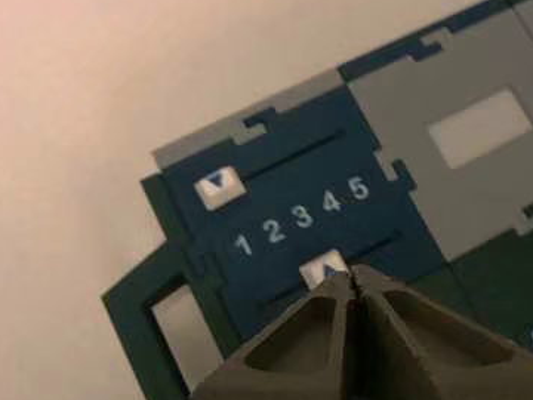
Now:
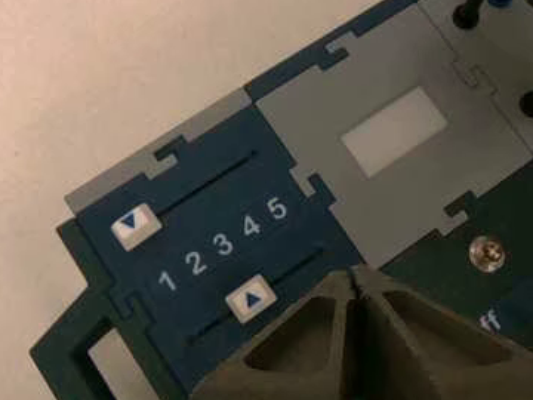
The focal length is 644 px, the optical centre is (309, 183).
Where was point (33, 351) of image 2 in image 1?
[104, 297]
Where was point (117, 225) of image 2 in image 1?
[202, 184]
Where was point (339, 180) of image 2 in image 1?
[422, 168]
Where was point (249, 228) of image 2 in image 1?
[329, 204]
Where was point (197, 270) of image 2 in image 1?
[274, 238]
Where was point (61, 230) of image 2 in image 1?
[145, 183]
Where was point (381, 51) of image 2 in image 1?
[474, 49]
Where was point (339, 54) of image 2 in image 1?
[433, 47]
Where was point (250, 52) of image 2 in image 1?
[334, 44]
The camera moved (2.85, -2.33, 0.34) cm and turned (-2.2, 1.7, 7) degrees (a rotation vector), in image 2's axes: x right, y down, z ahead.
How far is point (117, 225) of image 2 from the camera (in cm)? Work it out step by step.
In image 1: (202, 184)
Lens distortion: small
Corrected for the turn = (202, 184) rotated by (2.2, -1.7, -7) degrees = (182, 174)
Parallax in x = 182 - 117 = 65 px
Pixels from centre = 182 - 309 = -127 px
Depth = (focal length × move right - pixels from centre × move ahead) / parallax = (644 × 2.85 - (-127) × 0.34) / 65 = (1835.4 - (-43.18)) / 65 = 1878.58 / 65 = 28.9 cm
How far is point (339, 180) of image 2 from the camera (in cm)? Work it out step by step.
In image 1: (422, 168)
Lens distortion: small
Corrected for the turn = (422, 168) rotated by (2.2, -1.7, -7) degrees = (398, 131)
Parallax in x = 398 - 339 = 59 px
Pixels from centre = 398 - 309 = 89 px
Depth = (focal length × move right - pixels from centre × move ahead) / parallax = (644 × 2.85 - 89 × 0.34) / 59 = (1835.4 - 30.26) / 59 = 1805.14 / 59 = 30.6 cm
